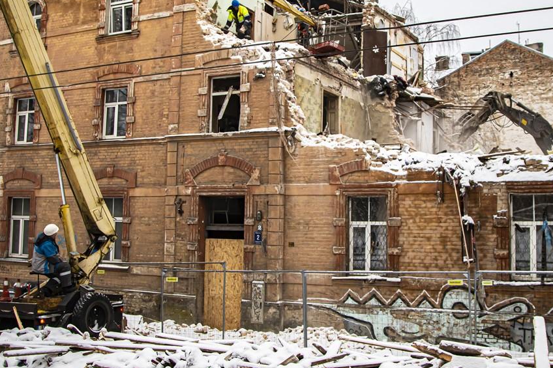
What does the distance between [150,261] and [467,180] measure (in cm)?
922

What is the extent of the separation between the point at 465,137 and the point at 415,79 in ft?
11.9

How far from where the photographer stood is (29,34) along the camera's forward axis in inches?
514

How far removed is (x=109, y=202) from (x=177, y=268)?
159 inches

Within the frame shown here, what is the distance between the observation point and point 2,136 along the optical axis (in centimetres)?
2181

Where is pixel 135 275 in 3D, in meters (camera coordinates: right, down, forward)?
(-3.99, 2.60, 18.32)

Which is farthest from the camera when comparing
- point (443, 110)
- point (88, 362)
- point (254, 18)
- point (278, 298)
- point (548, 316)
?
point (443, 110)

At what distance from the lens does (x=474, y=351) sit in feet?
30.5

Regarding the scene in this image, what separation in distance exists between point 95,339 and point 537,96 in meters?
25.2

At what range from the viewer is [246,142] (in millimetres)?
16780

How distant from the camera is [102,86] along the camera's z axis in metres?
19.5

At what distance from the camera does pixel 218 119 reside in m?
17.4

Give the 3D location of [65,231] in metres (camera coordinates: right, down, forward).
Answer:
(-4.27, 0.95, 13.05)

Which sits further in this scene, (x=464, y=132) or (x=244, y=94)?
(x=464, y=132)

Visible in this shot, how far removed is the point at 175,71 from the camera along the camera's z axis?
18053 millimetres

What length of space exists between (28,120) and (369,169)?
12.4m

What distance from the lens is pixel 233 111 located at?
17.7m

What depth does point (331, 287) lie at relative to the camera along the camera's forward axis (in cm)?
1554

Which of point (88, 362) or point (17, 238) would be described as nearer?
point (88, 362)

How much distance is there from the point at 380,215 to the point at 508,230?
3115mm

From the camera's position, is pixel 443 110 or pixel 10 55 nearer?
pixel 10 55

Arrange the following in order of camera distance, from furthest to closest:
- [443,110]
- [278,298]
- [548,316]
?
[443,110] > [278,298] > [548,316]

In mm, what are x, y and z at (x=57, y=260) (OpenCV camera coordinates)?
(-4187, 1442, 12358)
